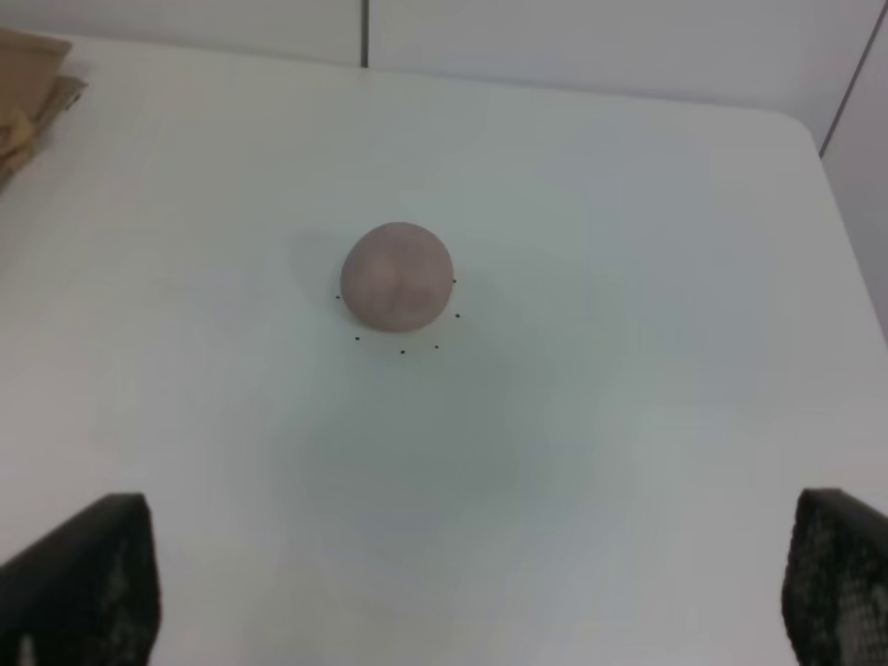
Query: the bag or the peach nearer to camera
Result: the peach
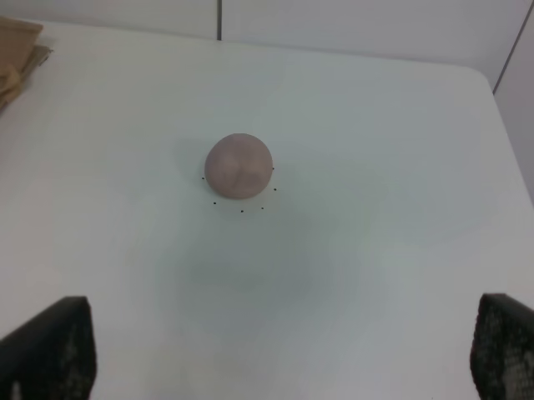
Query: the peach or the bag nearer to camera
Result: the peach
